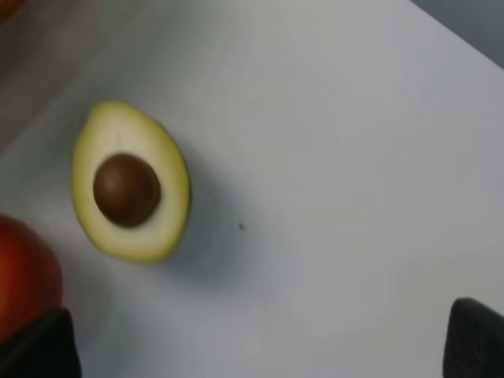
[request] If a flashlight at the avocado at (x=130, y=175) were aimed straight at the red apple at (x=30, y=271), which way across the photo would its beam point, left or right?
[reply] Left.
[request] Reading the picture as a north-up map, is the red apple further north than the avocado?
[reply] No.
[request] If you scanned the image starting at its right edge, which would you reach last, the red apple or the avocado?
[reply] The red apple.
